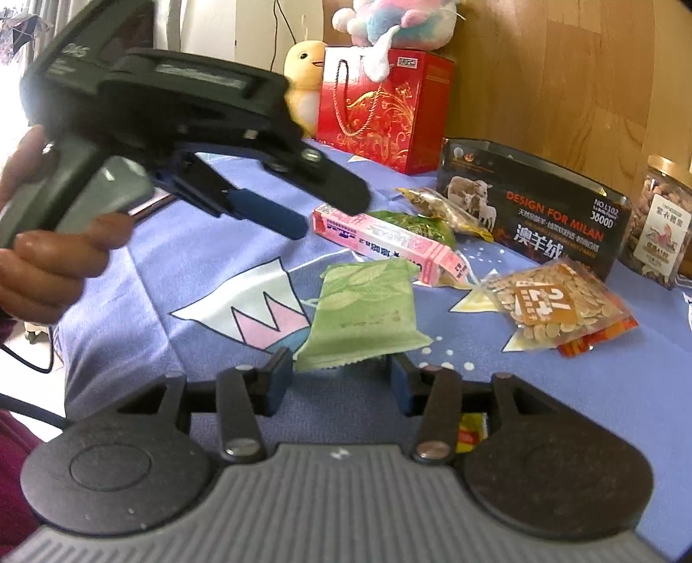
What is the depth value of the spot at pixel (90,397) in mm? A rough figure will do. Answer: 131 millimeters
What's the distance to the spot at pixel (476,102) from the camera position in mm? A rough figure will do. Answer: 440 millimeters
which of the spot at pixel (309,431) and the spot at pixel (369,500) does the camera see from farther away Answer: the spot at pixel (309,431)
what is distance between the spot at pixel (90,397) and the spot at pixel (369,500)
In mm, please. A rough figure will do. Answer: 170 millimeters
